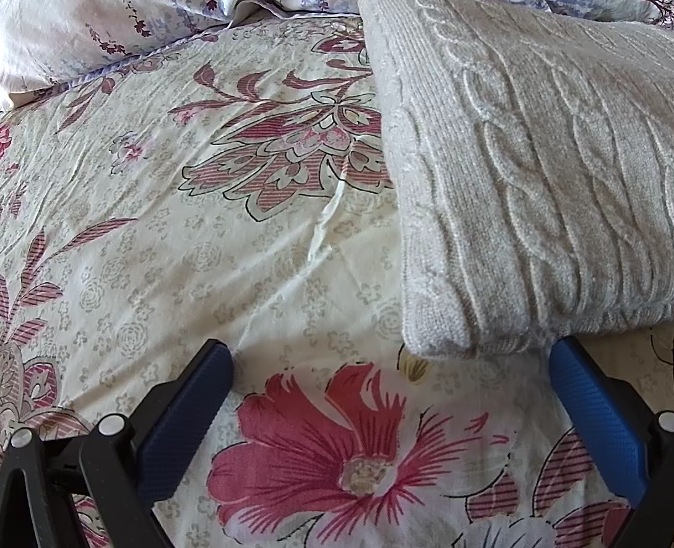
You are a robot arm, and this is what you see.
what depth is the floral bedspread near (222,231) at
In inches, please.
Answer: About 5.6 in.
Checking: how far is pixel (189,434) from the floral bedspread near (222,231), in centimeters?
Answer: About 8.1 cm.
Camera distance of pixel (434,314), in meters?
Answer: About 0.081 m.
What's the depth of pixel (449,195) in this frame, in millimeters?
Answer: About 87 mm.
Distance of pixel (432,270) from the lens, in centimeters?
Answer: About 8.5 cm.
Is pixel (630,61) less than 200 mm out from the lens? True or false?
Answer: True.
